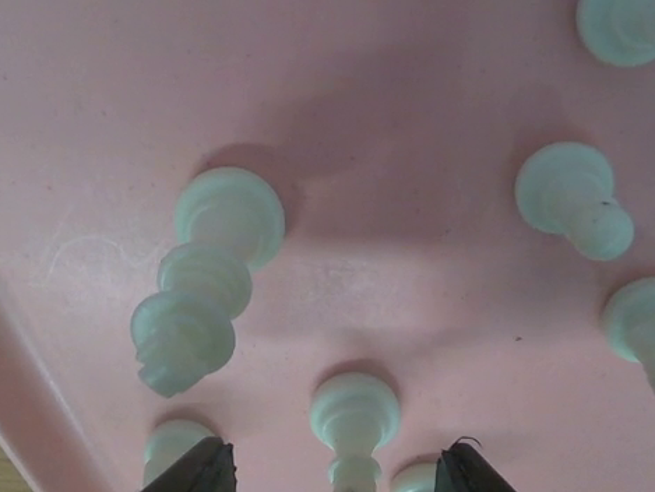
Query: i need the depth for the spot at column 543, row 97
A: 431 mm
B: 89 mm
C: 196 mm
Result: B
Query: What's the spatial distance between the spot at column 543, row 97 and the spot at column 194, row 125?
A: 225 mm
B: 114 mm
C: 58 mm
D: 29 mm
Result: C
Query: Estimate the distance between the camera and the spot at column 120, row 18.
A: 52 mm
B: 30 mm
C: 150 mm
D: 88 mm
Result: D
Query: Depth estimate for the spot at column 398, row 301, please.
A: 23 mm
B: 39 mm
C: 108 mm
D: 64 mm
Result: C
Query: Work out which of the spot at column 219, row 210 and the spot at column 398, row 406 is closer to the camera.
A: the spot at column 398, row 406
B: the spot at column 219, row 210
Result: B
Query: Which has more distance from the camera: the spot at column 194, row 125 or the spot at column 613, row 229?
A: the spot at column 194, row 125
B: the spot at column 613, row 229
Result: A
